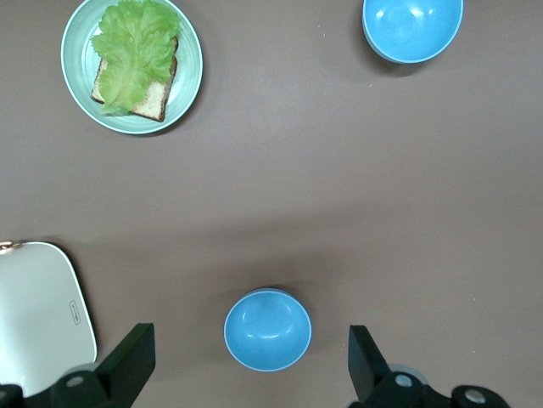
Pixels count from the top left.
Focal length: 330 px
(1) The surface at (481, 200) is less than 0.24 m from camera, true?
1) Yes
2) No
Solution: 2
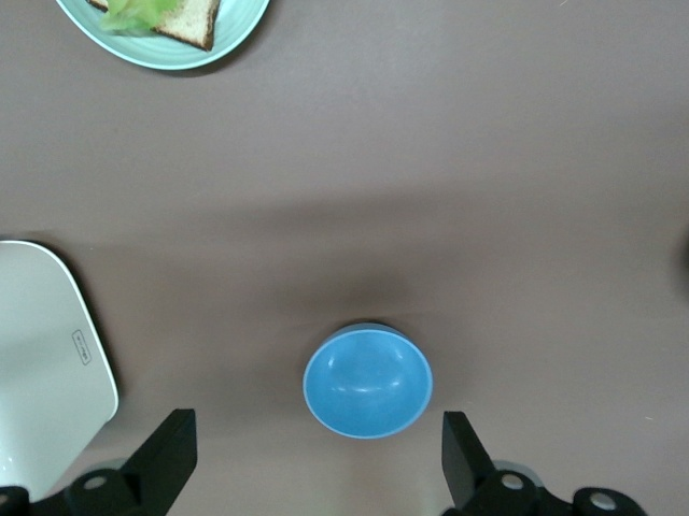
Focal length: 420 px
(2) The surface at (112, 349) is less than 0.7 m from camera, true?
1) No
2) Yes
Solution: 2
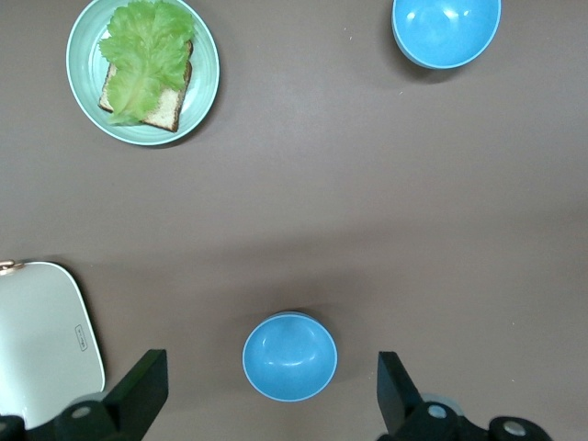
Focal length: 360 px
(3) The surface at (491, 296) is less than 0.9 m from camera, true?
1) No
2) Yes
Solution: 2
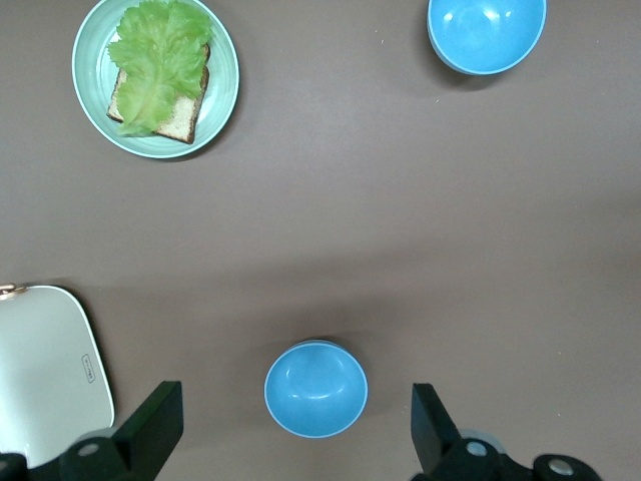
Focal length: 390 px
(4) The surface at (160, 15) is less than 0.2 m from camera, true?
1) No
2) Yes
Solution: 1
